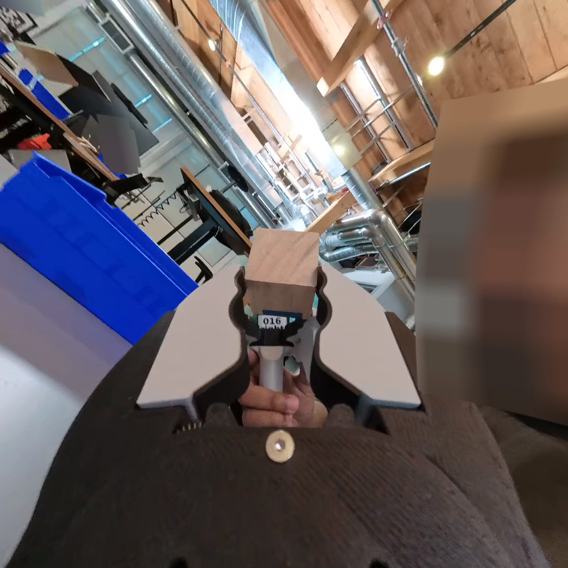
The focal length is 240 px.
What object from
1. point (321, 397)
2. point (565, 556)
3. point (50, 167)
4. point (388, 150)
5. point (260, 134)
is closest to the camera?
point (321, 397)

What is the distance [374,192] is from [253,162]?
2.904 m

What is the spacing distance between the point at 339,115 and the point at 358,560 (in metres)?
3.825

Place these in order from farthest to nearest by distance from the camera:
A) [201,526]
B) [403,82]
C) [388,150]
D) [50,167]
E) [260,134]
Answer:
[260,134] > [388,150] > [403,82] > [50,167] > [201,526]

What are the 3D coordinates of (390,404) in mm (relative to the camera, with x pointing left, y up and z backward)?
(-28, -31, -62)

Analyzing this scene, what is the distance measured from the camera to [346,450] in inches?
1.94

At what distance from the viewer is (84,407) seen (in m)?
0.061

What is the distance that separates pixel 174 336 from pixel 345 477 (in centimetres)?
6.4

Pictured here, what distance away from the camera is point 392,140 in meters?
2.914

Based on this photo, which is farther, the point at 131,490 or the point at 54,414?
the point at 54,414

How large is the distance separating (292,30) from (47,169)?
12.504 ft

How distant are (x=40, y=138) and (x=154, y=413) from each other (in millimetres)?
5514

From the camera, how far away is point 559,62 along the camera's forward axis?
5.268 ft

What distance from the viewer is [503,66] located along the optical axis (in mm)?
1804

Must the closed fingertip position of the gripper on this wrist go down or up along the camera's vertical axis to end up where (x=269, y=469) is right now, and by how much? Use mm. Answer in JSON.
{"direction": "down", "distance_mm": 46}

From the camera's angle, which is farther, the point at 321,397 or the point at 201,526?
the point at 321,397

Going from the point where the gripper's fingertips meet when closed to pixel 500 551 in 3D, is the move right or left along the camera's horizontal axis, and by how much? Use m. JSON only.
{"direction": "right", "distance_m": 0.036}

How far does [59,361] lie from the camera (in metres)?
0.215

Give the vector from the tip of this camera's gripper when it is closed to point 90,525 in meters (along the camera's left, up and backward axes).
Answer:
(0.031, -0.050, 0.105)

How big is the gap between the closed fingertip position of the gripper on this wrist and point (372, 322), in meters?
0.070

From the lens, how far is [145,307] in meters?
0.328

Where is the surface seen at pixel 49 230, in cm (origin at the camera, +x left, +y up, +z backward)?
(28.0, 6.4, -28.4)

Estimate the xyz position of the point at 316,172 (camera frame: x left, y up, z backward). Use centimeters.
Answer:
(-41.9, 141.8, -302.6)

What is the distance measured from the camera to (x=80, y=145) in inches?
95.13

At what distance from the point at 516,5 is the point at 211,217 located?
8.090 ft

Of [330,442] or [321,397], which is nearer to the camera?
[330,442]

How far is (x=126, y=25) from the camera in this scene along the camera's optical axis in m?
4.383
